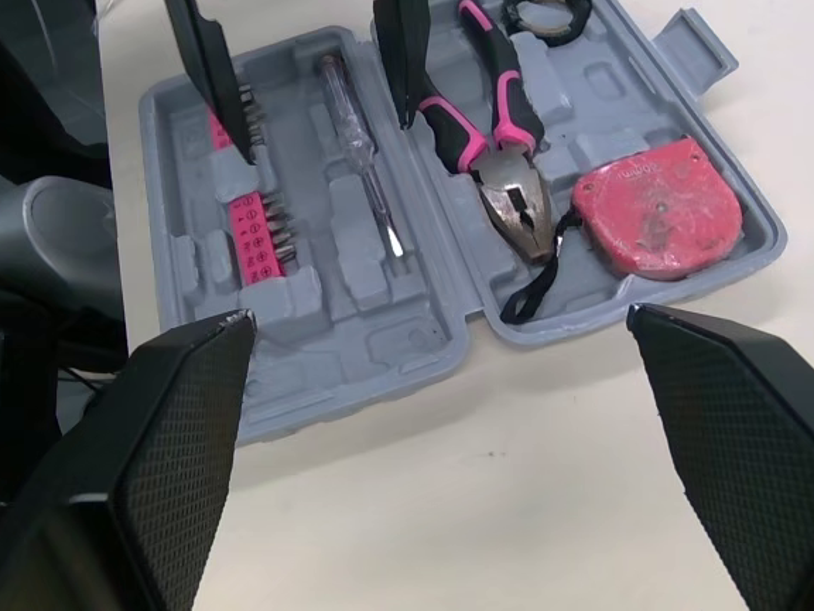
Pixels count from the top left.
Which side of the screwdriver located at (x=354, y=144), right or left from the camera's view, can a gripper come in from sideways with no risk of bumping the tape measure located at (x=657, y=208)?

left

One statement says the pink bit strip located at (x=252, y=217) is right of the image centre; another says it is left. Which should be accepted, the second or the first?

the second

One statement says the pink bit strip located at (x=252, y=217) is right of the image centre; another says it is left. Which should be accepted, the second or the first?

the second

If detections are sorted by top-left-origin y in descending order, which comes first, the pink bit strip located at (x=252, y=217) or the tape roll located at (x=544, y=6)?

the pink bit strip

